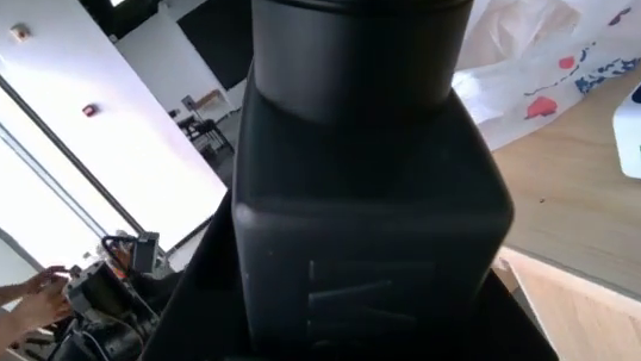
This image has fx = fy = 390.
<question>Camera-to-bag at 548,44 range?
a: 18 centimetres
b: 122 centimetres
c: 64 centimetres
d: 33 centimetres</question>
<answer>d</answer>
<question>closer one? the point at 330,312 / the point at 535,30
a: the point at 535,30
b: the point at 330,312</question>
<answer>b</answer>
<question>Depth ordering question: the point at 487,109 in front of the point at 112,347 relative to the camera?
a: Yes
b: No</question>
<answer>a</answer>
